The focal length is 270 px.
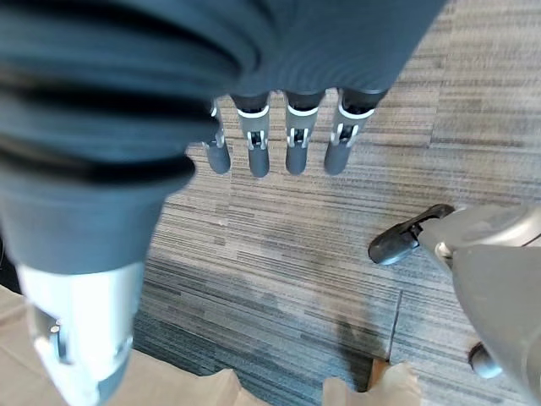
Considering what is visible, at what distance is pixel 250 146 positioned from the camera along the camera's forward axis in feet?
0.56

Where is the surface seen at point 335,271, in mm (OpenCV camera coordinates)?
(191, 136, 660)

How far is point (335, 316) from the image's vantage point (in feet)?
2.22

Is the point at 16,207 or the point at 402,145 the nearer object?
the point at 16,207

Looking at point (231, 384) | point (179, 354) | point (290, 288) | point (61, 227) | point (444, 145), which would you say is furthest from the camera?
point (179, 354)

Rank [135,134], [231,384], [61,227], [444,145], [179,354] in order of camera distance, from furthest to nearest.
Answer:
[179,354], [444,145], [231,384], [61,227], [135,134]

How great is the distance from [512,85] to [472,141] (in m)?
0.11

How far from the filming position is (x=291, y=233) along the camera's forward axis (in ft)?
2.25

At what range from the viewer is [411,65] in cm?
53.3

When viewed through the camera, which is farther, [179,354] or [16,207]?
[179,354]

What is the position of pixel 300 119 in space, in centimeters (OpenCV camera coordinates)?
(2.3, -5.2, 14.3)

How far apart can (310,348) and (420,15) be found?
2.490 ft

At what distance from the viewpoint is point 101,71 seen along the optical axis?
0.05m

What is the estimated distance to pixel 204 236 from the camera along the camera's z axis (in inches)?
30.99

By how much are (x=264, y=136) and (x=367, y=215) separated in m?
0.52

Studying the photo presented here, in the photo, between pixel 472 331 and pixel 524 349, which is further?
pixel 472 331

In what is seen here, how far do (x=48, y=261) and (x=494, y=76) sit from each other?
70.2 cm

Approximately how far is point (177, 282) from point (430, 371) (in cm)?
70.8

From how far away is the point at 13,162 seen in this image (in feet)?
0.21

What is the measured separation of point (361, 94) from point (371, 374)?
717 mm

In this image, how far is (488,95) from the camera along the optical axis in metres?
0.50

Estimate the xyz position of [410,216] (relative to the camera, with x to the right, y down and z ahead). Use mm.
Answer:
(332, 0, 582)

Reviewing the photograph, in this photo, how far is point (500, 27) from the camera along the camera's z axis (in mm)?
472
